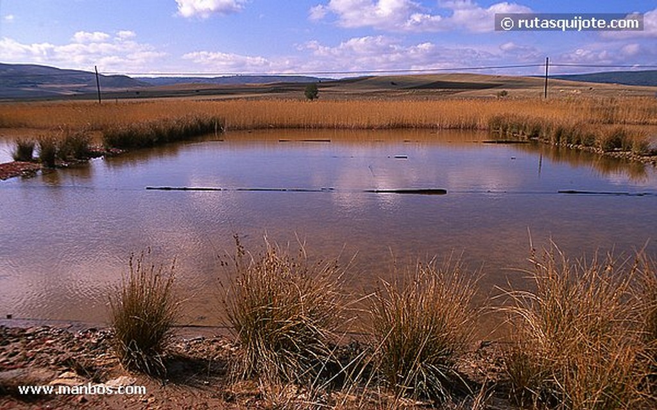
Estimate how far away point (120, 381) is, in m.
2.434
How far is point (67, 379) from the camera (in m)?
2.410
